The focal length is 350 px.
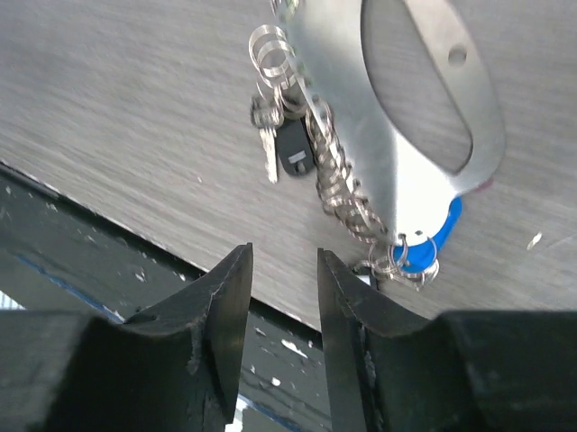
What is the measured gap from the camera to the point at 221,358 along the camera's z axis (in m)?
0.090

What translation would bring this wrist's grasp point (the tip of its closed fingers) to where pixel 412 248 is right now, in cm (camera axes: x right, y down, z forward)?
(6.8, 0.0, 3.9)

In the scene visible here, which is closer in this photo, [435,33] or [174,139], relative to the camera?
[435,33]

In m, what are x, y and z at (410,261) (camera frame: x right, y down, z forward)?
(0.065, 0.025, 0.190)

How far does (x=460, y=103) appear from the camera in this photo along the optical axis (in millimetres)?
174

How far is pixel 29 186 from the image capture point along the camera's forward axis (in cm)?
29.8

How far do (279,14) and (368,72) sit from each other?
0.208ft

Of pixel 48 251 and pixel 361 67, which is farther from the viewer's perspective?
pixel 48 251

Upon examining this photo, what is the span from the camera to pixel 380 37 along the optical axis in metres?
0.184

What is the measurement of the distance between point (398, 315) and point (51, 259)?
31.2 centimetres

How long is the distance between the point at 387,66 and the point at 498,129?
0.209 ft

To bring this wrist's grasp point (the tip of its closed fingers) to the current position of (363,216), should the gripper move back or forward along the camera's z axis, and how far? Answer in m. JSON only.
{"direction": "forward", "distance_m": 0.048}

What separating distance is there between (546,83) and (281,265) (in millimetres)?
164

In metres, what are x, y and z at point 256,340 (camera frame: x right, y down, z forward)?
(-0.022, 0.082, 0.231)

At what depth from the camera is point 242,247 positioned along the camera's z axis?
5.94 inches

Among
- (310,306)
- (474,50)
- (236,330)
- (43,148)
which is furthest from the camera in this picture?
(43,148)

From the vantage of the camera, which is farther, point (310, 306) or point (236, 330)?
point (310, 306)

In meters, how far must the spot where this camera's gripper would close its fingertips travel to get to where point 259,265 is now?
0.079

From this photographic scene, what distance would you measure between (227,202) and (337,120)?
0.086m

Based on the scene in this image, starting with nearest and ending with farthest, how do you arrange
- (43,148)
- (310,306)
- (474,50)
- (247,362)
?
1. (474,50)
2. (310,306)
3. (247,362)
4. (43,148)

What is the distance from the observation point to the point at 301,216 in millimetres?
211

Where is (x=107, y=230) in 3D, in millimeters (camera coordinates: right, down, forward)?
(-141, 12, 272)

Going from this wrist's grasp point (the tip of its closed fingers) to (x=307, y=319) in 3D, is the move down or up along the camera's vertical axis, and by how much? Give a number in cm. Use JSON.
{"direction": "down", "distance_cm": 4.6}

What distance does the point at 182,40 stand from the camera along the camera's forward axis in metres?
0.227

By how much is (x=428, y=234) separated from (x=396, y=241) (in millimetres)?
17

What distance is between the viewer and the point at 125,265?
0.266m

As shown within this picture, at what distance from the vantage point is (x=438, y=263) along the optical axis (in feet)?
0.608
